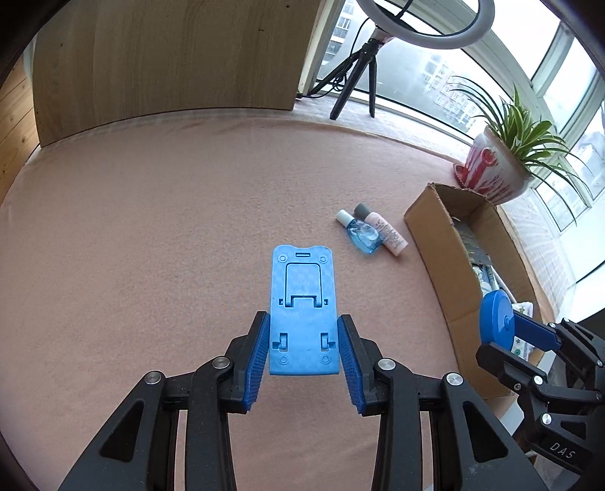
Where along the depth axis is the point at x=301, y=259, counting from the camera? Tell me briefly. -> Depth: 5.3 inches.
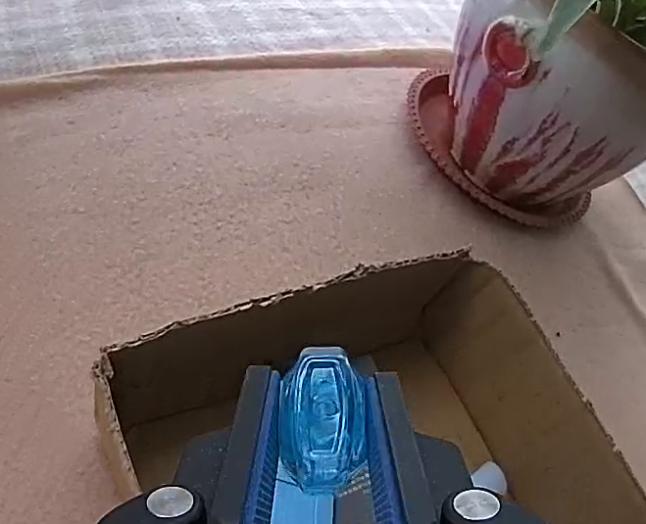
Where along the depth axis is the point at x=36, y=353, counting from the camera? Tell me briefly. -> Depth: 9.0 inches.
